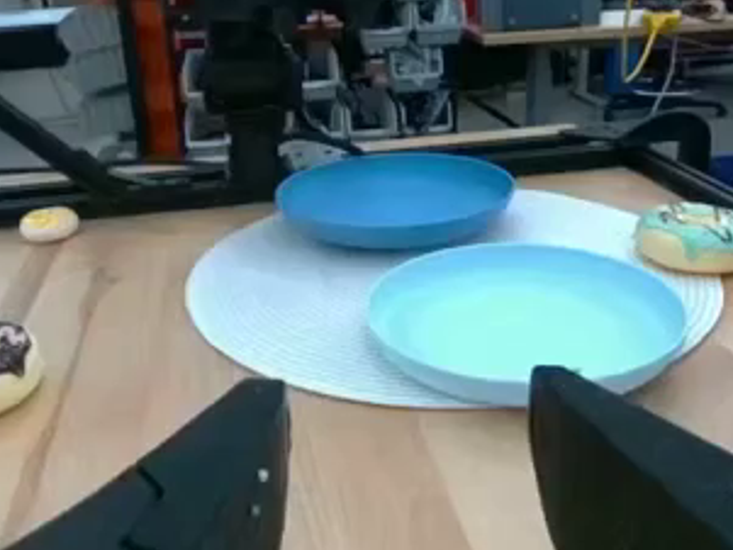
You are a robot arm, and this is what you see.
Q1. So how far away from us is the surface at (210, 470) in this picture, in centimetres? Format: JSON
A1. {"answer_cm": 7.2}

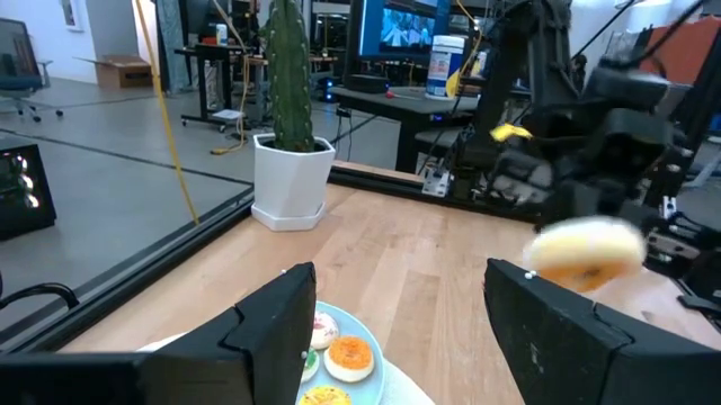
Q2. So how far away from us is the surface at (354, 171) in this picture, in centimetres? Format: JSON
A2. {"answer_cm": 89.3}

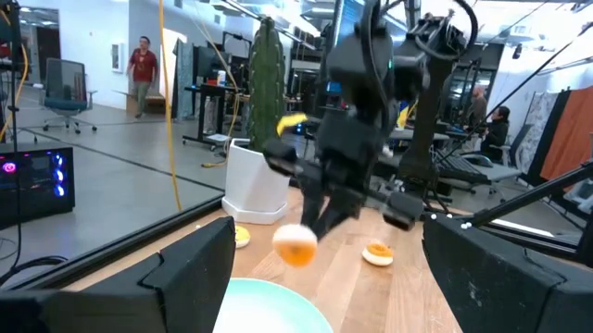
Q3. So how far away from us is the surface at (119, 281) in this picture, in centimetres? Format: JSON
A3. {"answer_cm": 6.1}

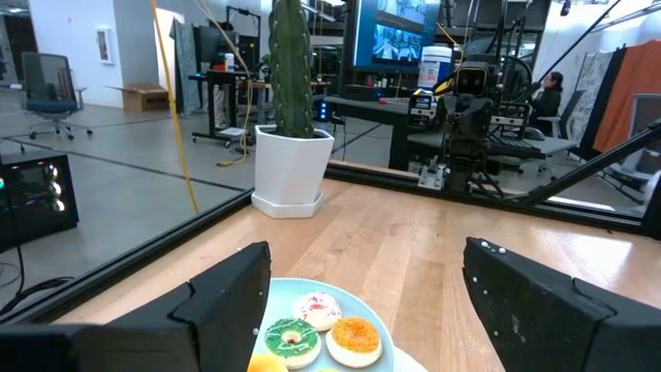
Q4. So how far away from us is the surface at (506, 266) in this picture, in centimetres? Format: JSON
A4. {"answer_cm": 8.2}

